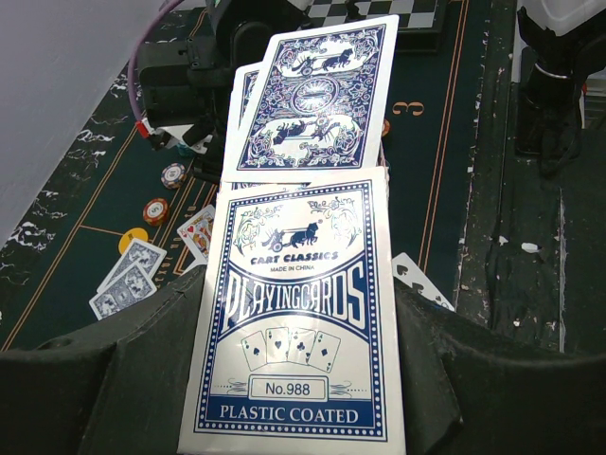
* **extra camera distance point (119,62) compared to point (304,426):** 68.2 cm.
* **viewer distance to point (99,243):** 56.5 cm.
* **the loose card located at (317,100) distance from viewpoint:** 15.5 cm.
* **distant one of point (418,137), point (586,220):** Point (418,137).
